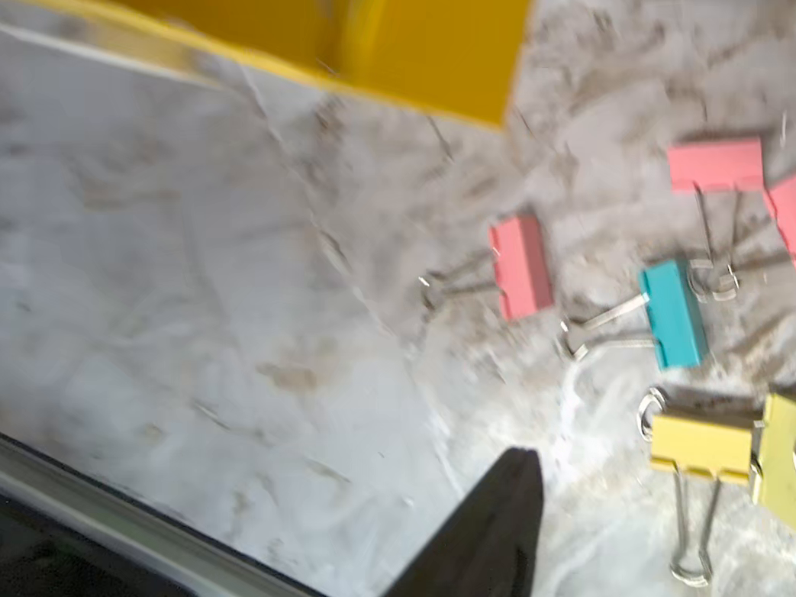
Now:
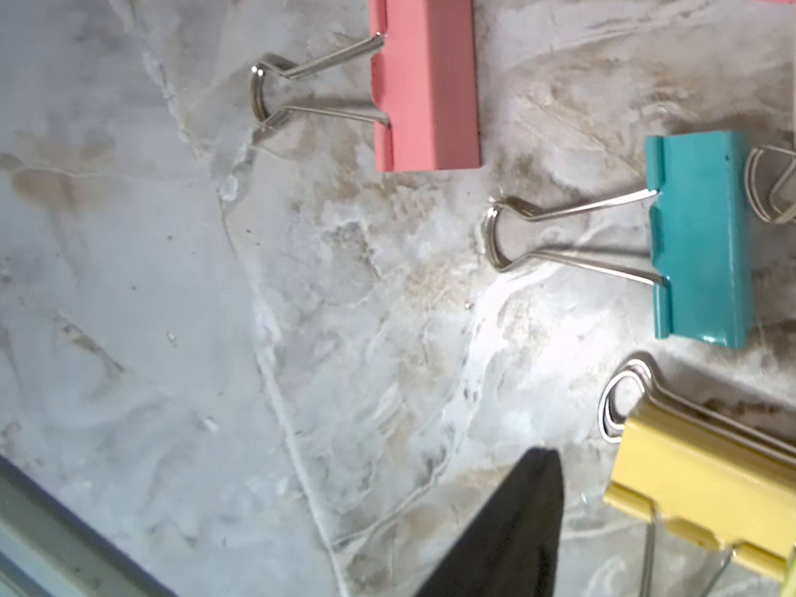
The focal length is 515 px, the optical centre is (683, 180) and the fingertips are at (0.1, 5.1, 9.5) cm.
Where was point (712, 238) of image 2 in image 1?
[677, 313]
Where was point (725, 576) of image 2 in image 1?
[724, 504]
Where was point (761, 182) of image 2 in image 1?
[697, 280]
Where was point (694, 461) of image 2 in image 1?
[691, 430]
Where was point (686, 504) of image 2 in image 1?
[691, 458]
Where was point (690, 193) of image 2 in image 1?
[663, 294]
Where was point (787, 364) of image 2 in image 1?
[731, 372]
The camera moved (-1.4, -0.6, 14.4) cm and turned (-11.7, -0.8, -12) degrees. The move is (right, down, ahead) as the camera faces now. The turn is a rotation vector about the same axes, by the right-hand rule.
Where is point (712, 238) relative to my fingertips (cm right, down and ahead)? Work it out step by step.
Same point in image 1: (677, 313)
Lens distortion: small, but non-square pixels can throw off triangulation
Depth by eye ≈ 12.9 cm
Right of the camera = (x − centre x) × depth / focal length = (712 − 683) × 12.9 / 515 = 0.7 cm
Down from the camera = (y − centre y) × depth / focal length = (238 − 180) × 12.9 / 515 = 1.5 cm
Offset = (right, down, depth) − fingertips = (0.7, 1.5, 12.9) − (0.1, 5.1, 9.5) = (0.6, -3.6, 3.4) cm
If I closed now, would that point be between the fingertips? no
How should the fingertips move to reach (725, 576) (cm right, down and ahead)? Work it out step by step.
Same point in image 1: (724, 504)
Lens distortion: small
Corrected for the turn = (724, 504) rotated by (11.7, 0.8, 12) degrees = (675, 375)
Shift in y = 375 − 576 = -201 px
Pixels from centre = 375 − 180 = 195 px
Depth = (focal length × move down − pixels from centre × move ahead) / shift = (515 × (-0.6) − 195 × 14.4) / (-201) = (-309 − 2808) / (-201) = -3117 / (-201) = 15.5 cm
Right of the camera ≈ 1.3 cm
Down from the camera ≈ 11.1 cm
Offset = (right, down, depth) − fingertips = (1.3, 11.1, 15.5) − (0.1, 5.1, 9.5) = (1.2, 6.0, 6.0) cm
If I closed now, would that point be between the fingertips? no
